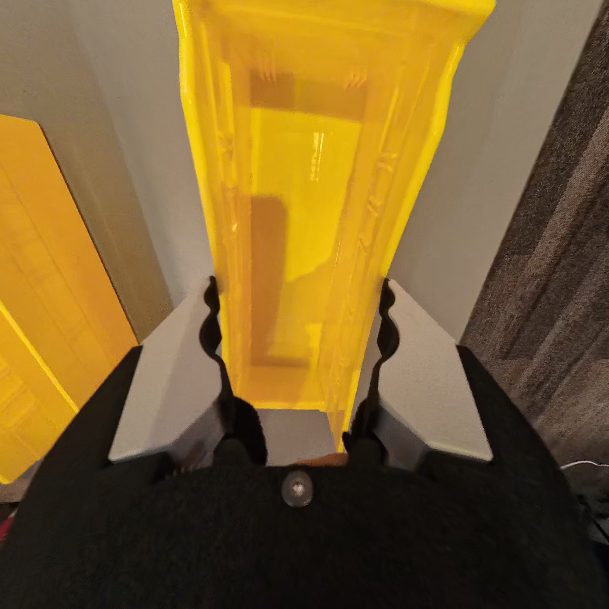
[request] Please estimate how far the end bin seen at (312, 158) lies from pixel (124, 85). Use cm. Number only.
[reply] 13.3
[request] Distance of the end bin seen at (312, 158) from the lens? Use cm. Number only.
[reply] 19.5
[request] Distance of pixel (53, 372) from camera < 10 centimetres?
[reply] No.
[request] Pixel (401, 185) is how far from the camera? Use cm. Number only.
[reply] 12.4
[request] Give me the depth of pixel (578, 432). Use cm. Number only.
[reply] 155.1
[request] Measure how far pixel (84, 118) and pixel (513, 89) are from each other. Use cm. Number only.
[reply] 30.2
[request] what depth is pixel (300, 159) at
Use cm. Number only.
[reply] 19.5
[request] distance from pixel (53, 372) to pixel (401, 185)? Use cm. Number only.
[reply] 23.5
